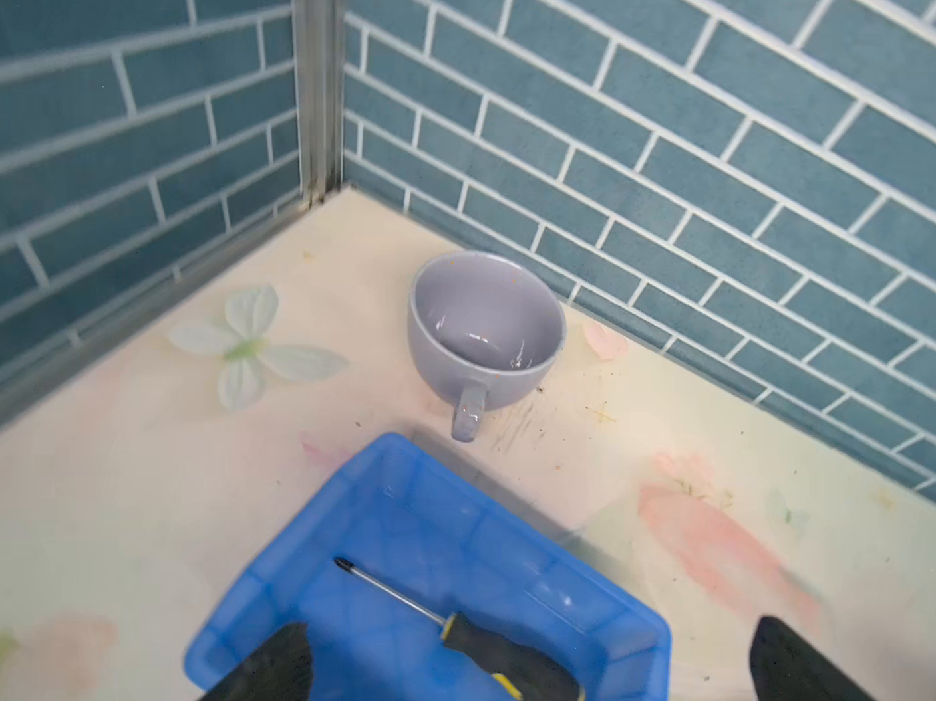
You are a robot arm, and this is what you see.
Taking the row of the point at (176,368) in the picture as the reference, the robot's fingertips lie below it.
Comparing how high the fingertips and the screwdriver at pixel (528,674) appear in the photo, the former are higher.
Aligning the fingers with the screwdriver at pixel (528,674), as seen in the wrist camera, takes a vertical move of 170 mm down.
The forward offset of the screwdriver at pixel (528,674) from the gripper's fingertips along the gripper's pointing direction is 87 mm.
